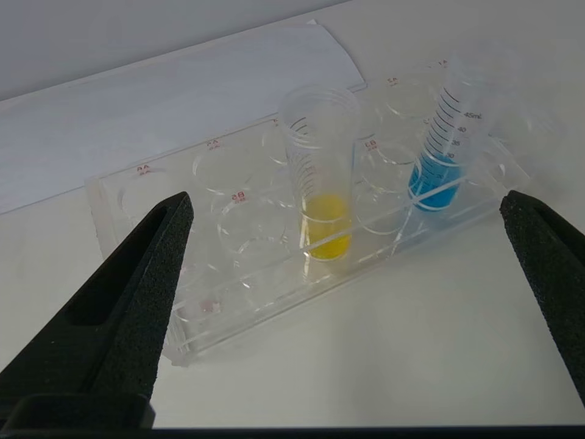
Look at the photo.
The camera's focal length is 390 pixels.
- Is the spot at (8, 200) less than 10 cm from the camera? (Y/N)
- N
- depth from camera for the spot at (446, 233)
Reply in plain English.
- From the look of it, the spot at (446, 233) is 25.5 cm from the camera.
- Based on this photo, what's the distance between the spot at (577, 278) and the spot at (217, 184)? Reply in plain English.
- As the crow flies, the spot at (577, 278) to the spot at (217, 184) is 23.2 cm.
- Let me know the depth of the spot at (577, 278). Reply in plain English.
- The camera is separated from the spot at (577, 278) by 8.1 cm.
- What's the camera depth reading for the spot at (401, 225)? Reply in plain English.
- The spot at (401, 225) has a depth from the camera of 25.5 cm.
